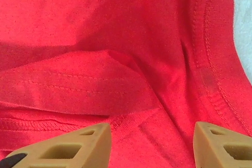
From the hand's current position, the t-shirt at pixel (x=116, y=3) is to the left.
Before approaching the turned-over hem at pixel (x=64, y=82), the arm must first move 5cm to the left and 0cm up.
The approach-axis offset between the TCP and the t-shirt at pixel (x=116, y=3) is 6cm.
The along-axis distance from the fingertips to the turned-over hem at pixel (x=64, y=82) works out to 3cm.
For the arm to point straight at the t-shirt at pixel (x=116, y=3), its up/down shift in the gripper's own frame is 5cm up.
